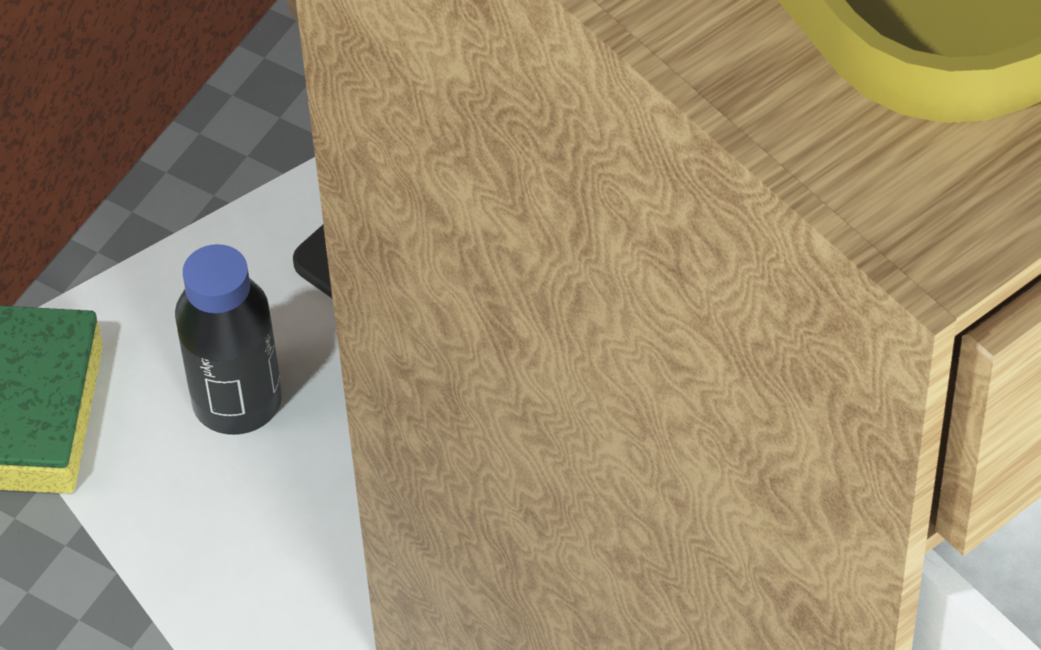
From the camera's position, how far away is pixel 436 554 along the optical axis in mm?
1339

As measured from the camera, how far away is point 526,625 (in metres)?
1.296

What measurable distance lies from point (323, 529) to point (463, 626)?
18.9cm

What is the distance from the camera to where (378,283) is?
1.218 metres

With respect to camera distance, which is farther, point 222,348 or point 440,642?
point 222,348

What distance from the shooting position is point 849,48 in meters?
0.931

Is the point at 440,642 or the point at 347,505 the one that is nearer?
the point at 440,642

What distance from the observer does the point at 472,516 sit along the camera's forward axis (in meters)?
1.277

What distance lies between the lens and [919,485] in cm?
94.9

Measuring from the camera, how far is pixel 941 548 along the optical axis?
1110 mm

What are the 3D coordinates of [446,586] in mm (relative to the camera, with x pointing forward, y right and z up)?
(1351, -30, -108)

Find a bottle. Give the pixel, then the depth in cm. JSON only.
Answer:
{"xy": [227, 343], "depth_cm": 151.1}

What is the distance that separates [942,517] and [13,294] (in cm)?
112.6

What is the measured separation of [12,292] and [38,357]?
1.481 feet

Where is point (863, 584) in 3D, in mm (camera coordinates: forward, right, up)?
(1015, 106, -81)

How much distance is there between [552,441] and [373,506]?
0.734ft

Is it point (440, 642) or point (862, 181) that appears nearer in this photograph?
point (862, 181)

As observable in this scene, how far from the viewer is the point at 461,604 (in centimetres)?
134.8
